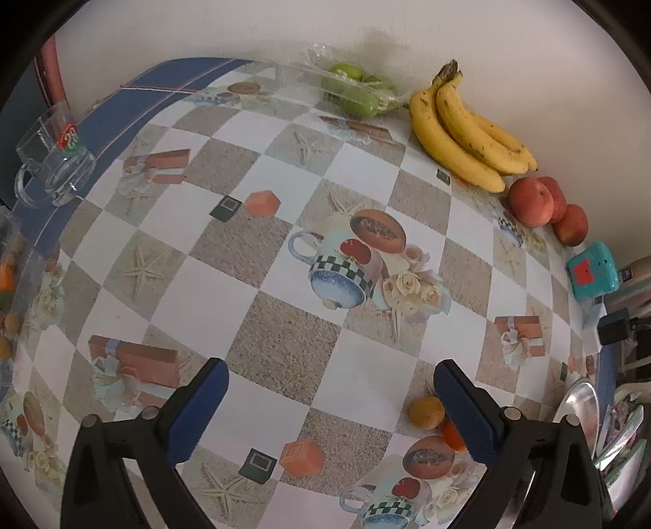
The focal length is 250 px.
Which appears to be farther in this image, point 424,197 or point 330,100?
point 330,100

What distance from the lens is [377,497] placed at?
0.138 m

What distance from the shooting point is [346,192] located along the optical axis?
0.721ft

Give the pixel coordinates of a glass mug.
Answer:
(53, 163)

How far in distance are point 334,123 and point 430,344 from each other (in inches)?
10.34

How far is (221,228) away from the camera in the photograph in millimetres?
186

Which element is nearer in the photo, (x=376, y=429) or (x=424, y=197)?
(x=376, y=429)

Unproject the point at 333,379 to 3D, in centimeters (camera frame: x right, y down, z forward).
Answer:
(0.2, 6.5, 16.6)

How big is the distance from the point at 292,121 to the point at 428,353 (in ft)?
0.912

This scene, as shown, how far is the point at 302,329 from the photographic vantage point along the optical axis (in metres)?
0.174

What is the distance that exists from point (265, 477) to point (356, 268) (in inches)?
6.78

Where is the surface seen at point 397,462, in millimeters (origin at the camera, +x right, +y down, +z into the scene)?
(52, 134, 151)

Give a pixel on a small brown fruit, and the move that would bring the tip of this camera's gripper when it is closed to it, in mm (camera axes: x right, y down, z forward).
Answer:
(426, 412), offset (68, 53, 19)

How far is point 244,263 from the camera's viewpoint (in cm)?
18.1

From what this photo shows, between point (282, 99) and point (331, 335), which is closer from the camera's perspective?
point (331, 335)

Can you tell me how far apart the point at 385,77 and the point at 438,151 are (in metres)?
0.165

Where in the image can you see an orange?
(453, 436)

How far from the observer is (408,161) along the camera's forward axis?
0.253 meters

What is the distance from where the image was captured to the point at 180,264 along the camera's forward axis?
17.0 centimetres

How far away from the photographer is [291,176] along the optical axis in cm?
21.4
